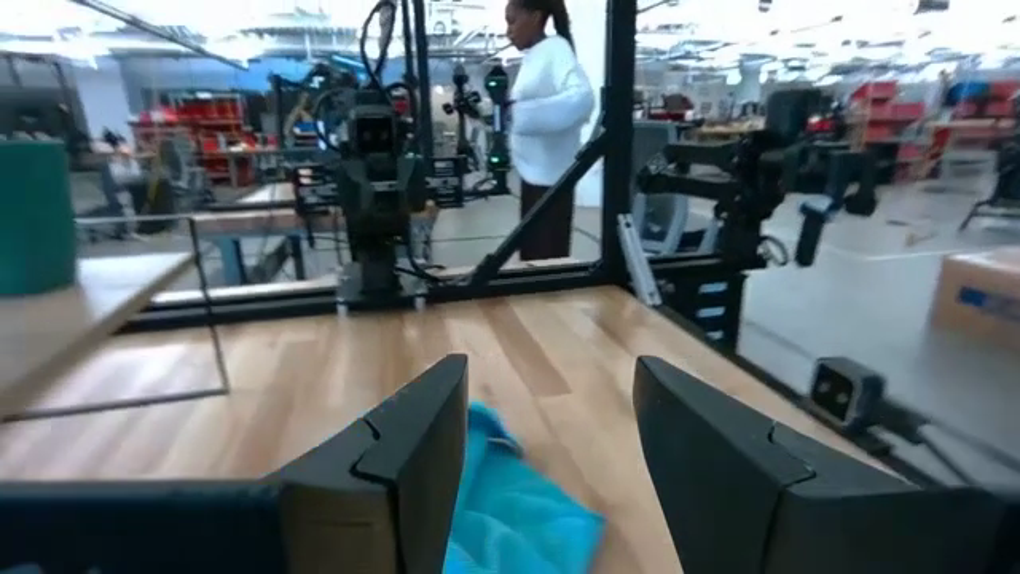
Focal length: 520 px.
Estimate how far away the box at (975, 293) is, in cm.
258.1
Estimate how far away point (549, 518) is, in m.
0.334
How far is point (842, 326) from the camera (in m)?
2.711
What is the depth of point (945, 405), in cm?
195.6
